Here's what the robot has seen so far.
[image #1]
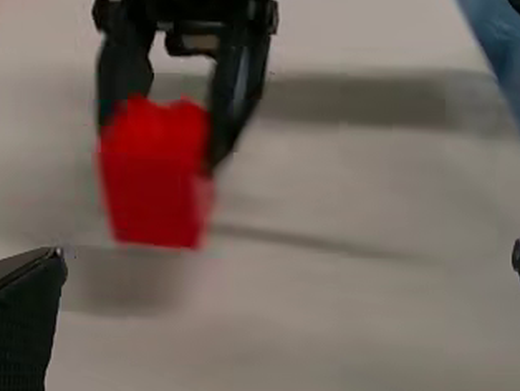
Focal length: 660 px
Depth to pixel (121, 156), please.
20.4 centimetres
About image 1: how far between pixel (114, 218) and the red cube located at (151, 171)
2.5 centimetres
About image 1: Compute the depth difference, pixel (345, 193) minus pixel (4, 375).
21.5 centimetres
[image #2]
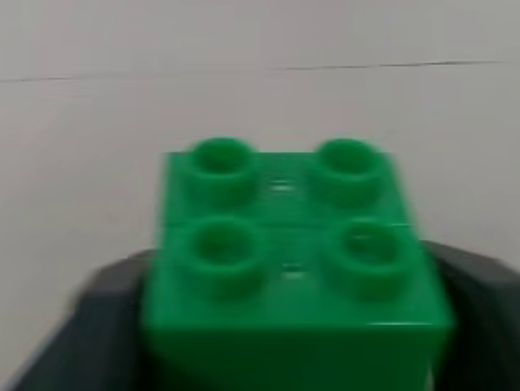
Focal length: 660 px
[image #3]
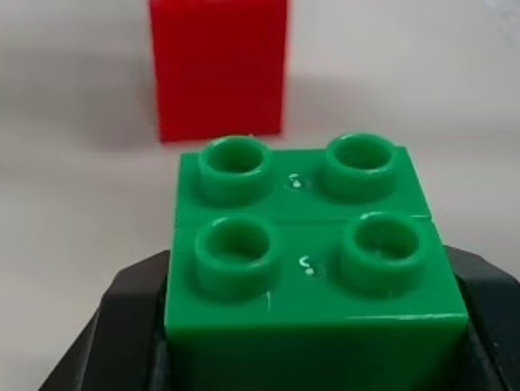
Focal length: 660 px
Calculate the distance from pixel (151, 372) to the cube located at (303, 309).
1.7 centimetres
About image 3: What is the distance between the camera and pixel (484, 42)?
21.1 centimetres
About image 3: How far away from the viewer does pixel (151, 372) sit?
6.5 centimetres
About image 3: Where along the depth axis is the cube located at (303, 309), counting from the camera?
7.0 centimetres
